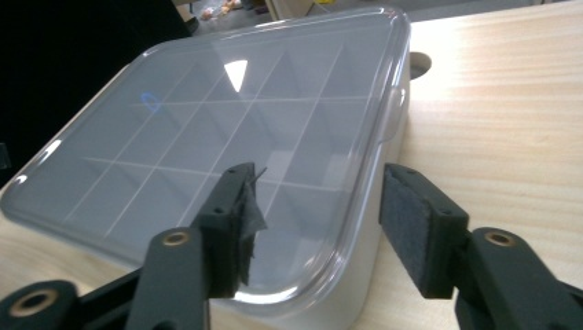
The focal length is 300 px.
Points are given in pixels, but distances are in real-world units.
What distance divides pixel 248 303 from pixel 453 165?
0.18 metres

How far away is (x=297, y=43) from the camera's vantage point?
268mm

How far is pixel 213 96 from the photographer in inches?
10.45

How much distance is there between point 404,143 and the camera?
0.833 ft

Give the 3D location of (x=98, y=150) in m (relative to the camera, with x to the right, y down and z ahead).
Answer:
(-0.177, -0.013, 0.273)

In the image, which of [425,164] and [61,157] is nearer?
[425,164]

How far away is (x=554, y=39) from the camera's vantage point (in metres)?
0.27

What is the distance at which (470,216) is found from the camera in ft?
0.66

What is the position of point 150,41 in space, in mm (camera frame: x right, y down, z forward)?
(-553, -484, 1171)

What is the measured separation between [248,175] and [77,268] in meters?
0.30

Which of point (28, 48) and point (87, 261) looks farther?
point (28, 48)

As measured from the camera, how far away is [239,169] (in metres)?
0.10

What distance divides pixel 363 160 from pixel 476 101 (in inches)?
6.71

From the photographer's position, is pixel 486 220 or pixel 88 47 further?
pixel 88 47

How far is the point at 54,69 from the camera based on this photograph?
3.096 feet

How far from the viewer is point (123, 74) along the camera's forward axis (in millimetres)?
353

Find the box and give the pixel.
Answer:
[206,131]

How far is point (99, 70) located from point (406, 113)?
1.15 metres
